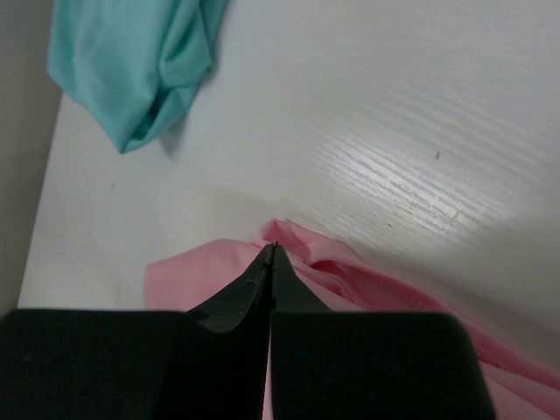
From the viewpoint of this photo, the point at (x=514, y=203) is 13cm away.
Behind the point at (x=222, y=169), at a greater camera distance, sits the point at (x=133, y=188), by 7cm.
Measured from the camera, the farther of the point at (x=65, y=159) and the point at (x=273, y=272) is the point at (x=65, y=159).
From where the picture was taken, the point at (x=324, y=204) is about 19cm away.
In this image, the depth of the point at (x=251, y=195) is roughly 22cm.
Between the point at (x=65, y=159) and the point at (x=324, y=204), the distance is 34cm.
